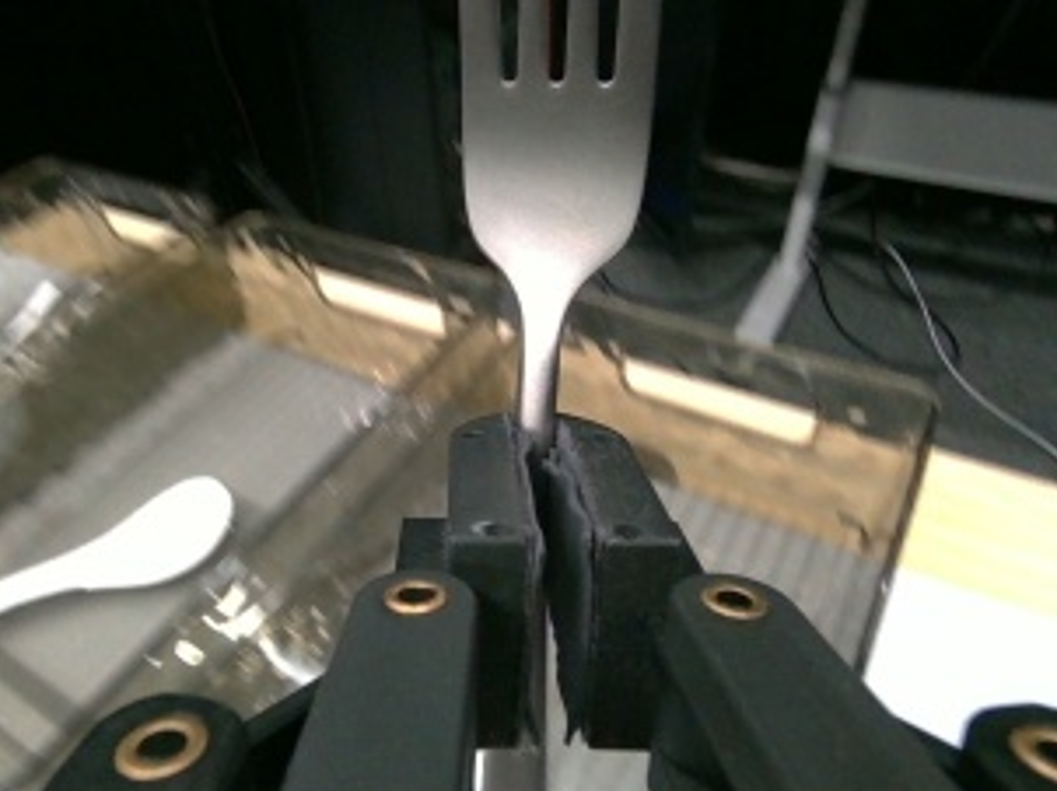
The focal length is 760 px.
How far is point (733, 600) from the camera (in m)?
0.072
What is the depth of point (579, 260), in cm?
10.1
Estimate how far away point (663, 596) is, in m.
0.076
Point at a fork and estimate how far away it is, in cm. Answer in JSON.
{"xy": [554, 117], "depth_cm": 9.6}
